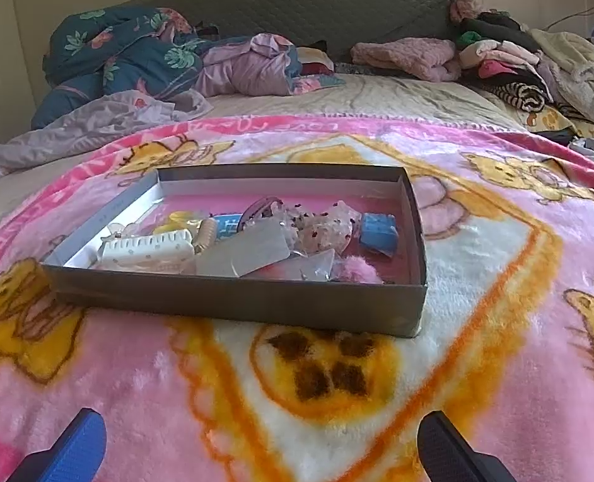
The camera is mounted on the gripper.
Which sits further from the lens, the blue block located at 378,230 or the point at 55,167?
the point at 55,167
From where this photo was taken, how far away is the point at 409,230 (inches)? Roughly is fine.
13 inches
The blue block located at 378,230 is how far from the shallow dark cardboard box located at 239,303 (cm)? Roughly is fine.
13 centimetres
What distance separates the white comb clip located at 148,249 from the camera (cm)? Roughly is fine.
28 centimetres
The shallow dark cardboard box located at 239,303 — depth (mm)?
251 millimetres
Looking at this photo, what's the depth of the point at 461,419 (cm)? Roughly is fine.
18 centimetres
